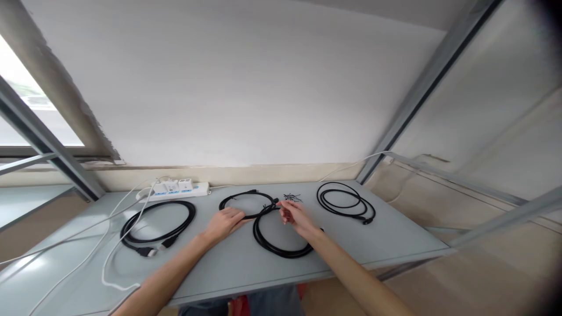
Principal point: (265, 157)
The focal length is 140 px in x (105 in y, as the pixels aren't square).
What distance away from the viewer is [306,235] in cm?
34.8

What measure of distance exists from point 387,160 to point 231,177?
77.4cm

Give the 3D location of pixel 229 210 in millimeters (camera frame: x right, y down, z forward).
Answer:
(-99, 194, 384)

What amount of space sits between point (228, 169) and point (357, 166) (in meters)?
0.60

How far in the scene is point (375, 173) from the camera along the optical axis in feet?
2.48

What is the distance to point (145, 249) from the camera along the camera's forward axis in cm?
34.6

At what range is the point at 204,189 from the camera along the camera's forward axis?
1.809 ft

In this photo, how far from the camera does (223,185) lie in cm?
62.7

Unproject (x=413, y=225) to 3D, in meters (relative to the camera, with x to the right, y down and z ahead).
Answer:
(0.499, 0.303, 0.468)

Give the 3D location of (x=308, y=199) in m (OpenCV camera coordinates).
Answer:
(0.173, 0.221, 0.553)

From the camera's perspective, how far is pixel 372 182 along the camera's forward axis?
30.57 inches

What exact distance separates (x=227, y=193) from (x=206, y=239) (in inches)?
9.23

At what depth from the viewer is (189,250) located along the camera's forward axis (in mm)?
314

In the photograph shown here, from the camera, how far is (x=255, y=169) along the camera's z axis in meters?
0.60

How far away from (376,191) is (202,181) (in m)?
0.92

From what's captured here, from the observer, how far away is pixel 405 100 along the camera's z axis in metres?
0.51

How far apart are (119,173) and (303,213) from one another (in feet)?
2.26
